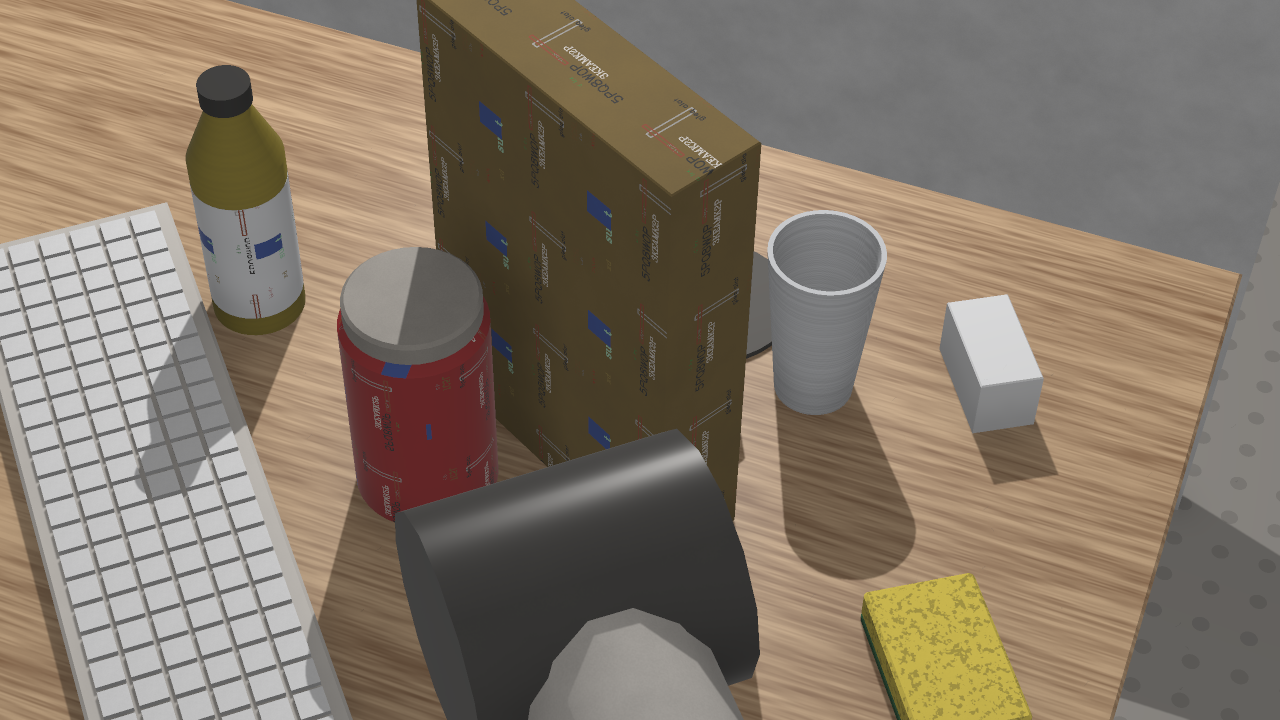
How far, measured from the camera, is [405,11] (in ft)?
6.68

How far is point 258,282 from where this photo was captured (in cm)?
133.2

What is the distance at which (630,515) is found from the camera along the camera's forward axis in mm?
778

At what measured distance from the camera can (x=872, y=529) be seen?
1.27 m

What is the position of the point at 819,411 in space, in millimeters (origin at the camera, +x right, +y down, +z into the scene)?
(106, 30, 1326)

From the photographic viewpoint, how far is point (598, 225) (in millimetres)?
1103

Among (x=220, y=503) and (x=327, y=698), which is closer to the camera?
(x=327, y=698)

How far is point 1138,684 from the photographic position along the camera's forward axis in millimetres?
1994

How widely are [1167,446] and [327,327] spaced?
508 millimetres

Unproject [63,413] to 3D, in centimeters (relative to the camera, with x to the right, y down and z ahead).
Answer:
(-33.4, 3.1, 130.0)

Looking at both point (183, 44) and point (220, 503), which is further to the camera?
point (183, 44)

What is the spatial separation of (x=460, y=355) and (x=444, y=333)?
1.9cm

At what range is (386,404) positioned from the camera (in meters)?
1.19

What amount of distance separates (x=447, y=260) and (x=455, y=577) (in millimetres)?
456

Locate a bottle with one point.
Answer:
(243, 208)

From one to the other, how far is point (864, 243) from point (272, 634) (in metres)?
0.40

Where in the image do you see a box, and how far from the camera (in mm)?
(990, 363), 1301 mm

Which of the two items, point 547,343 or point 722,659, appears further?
point 547,343

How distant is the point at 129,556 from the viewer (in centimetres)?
123.6
